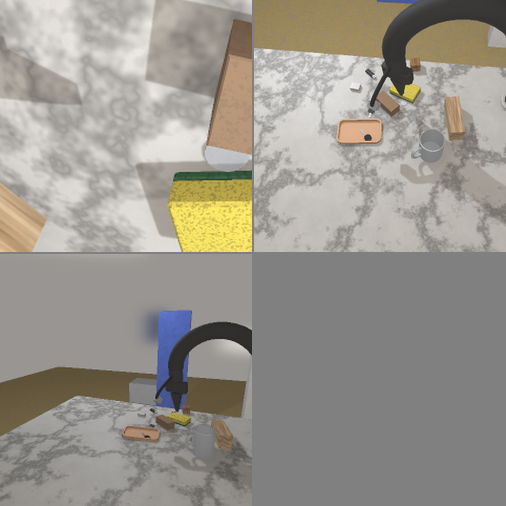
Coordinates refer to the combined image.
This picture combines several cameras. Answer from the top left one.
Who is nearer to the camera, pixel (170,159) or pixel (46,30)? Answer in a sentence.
Of the two, pixel (170,159) and pixel (46,30), the one nearest the camera is pixel (46,30).
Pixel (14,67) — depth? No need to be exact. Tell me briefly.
Judging by eye, pixel (14,67) is 20 cm from the camera.
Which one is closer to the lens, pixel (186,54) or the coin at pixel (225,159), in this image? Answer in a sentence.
The nearer to the camera, of pixel (186,54) and the coin at pixel (225,159), is pixel (186,54).
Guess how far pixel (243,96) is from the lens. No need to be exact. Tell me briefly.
The z-distance from the camera to pixel (243,96) is 14 cm.
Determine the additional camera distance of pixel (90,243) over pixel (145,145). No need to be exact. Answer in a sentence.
The distance from the camera to pixel (90,243) exceeds that to pixel (145,145) by 7 cm.
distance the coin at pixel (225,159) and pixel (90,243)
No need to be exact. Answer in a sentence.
The Euclidean distance from the coin at pixel (225,159) to pixel (90,243) measures 14 cm.
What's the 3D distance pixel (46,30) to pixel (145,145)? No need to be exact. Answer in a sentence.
A string stretched from pixel (46,30) to pixel (145,145) would measure 8 cm.
